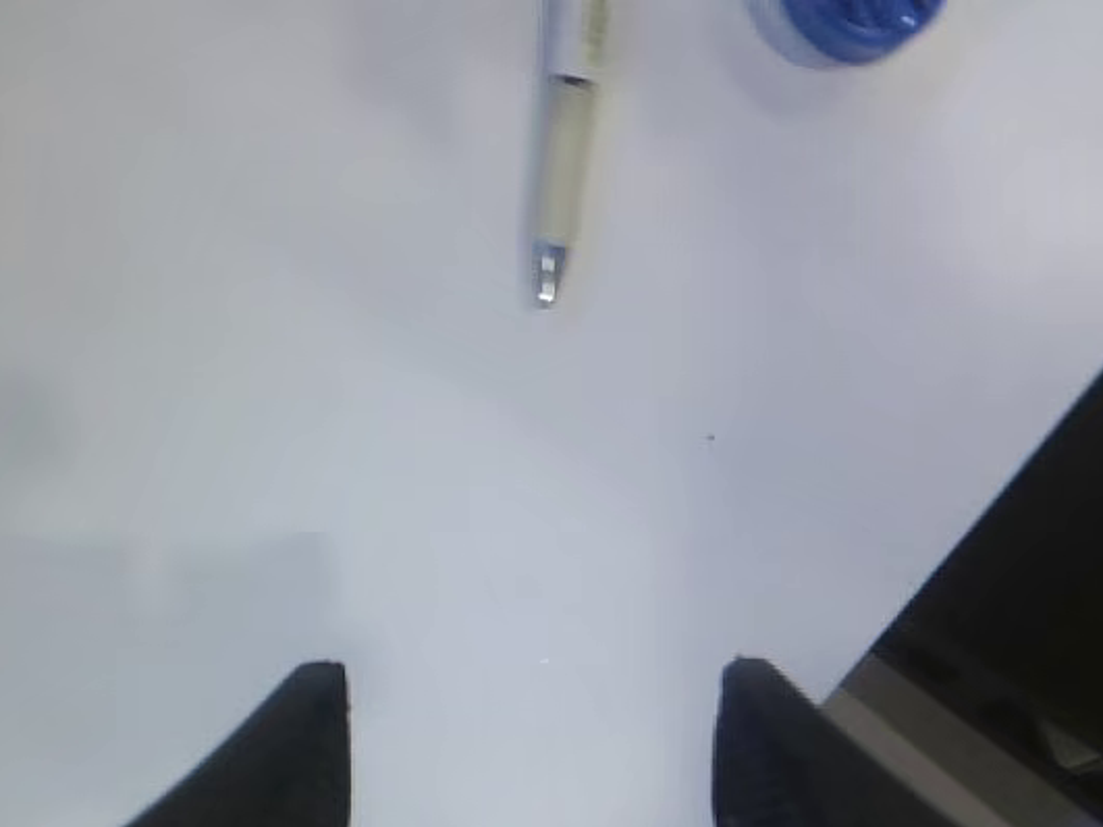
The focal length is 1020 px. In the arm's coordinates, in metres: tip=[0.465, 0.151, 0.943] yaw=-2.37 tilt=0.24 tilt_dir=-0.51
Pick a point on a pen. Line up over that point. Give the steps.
Pen: at (559, 219)
Spot straight below the gripper: (567, 500)
Gap right in the picture ≈ -0.003 m
Gap up in the picture ≈ 0.074 m
Picture right, in the arm's axes = (cos(yaw), sin(yaw)) = (cos(-2.37), sin(-2.37)) = (-0.717, -0.697)
Picture up, in the arm's axes = (-sin(yaw), cos(yaw)) = (0.697, -0.717)
Move = gap right · picture right + gap up · picture up = -0.003 · (-0.717, -0.697) + 0.074 · (0.697, -0.717) = (0.054, -0.051) m
New position = tip + move = (0.465, 0.151) + (0.054, -0.051) = (0.519, 0.100) m
Length of the move = √(0.054² + (-0.051)²) = 0.074 m
Lined up already (within 0.02 m)? 0.074 ≥ 0.02, so no
